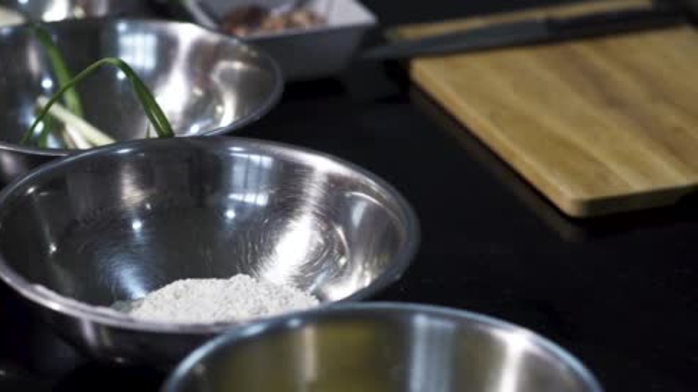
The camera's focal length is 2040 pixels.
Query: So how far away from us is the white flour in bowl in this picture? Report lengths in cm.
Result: 104.0
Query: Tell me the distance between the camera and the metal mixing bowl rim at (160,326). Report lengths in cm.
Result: 92.8
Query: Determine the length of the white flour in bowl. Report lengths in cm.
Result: 10.3
